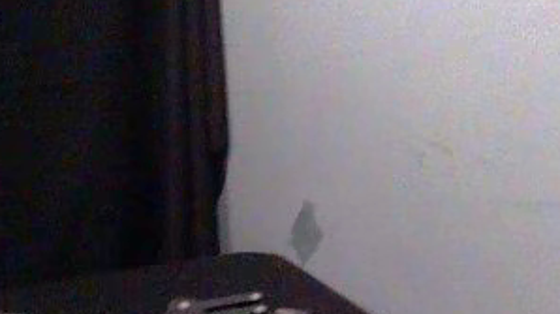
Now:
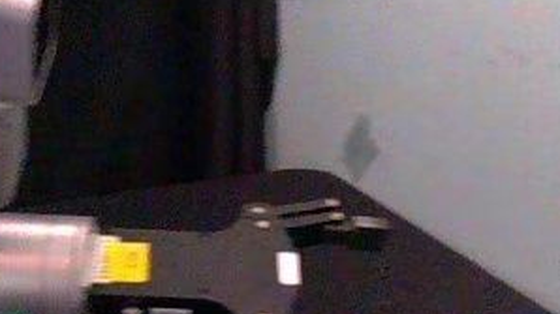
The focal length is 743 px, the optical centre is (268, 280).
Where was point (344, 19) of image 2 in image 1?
[287, 111]
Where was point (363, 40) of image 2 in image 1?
[304, 130]
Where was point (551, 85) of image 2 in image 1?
[473, 176]
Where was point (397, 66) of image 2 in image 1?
[336, 156]
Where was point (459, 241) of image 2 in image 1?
out of view
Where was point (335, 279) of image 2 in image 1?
out of view
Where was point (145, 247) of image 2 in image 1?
out of view
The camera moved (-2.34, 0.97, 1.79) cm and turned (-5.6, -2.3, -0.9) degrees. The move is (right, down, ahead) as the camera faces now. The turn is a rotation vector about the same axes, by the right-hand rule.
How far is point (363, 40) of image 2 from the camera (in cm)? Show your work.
Same point in image 1: (304, 130)
Lens distortion: small
Without the rotation = (304, 130) rotated by (5.6, 2.3, 0.9) degrees = (338, 53)
Parallax in x = 338 − 363 = -25 px
Pixels from centre = 338 − 268 = 70 px
Depth = (focal length × move right − pixels from centre × move ahead) / parallax = (743 × (-2.34) − 70 × 1.79) / (-25) = (-1738.62 − 125.3) / (-25) = -1863.92 / (-25) = 74.6 cm
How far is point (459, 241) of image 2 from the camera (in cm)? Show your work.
Same point in image 1: out of view, so can't triangulate
Depth by eye ≈ 67.7 cm
